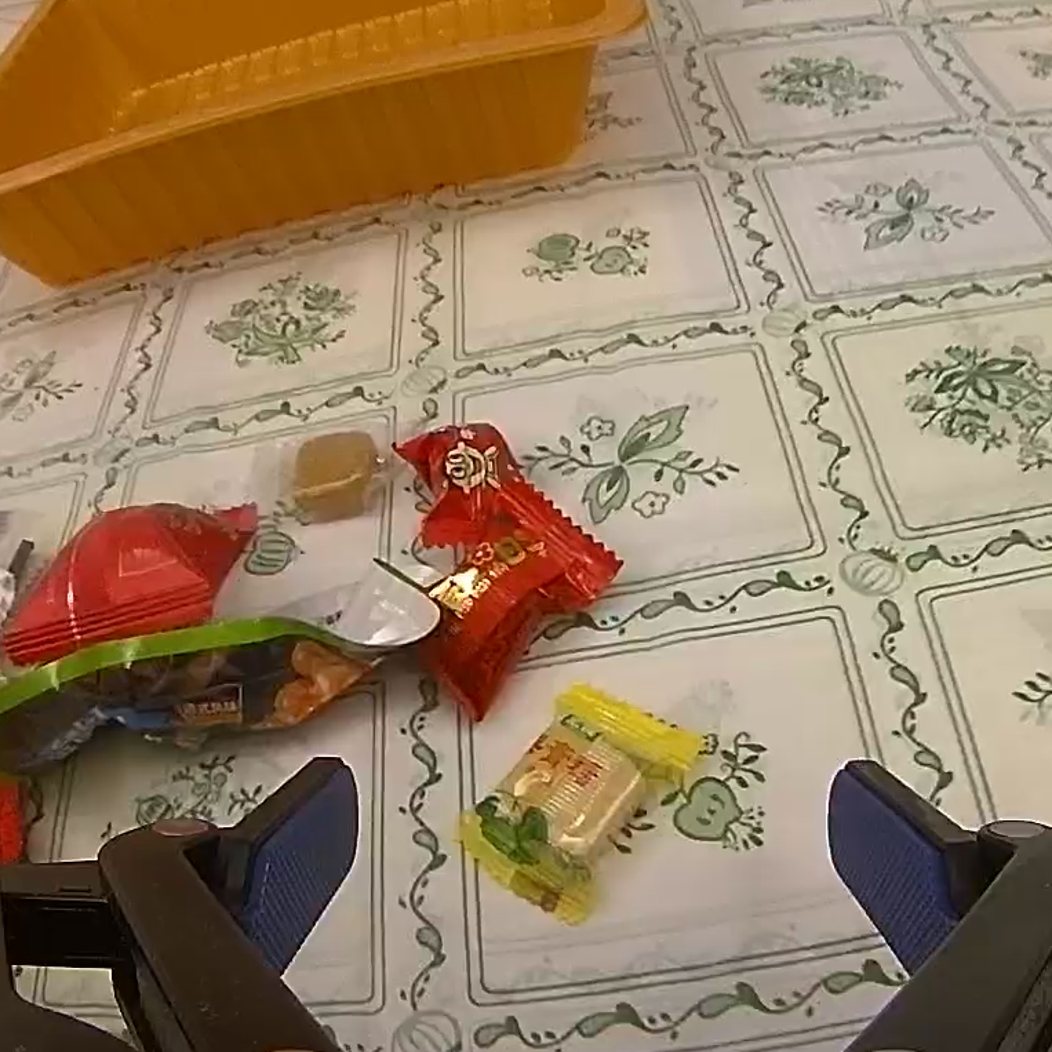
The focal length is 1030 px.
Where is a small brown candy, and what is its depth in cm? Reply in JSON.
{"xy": [337, 472], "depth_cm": 25.2}
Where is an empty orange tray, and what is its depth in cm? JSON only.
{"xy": [320, 90], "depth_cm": 27.8}
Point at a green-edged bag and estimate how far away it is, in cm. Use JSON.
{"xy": [168, 690], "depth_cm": 20.3}
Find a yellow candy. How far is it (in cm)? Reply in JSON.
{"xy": [575, 800], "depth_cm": 18.7}
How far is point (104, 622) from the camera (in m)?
0.20
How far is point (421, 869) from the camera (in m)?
0.19
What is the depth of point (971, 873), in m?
0.09
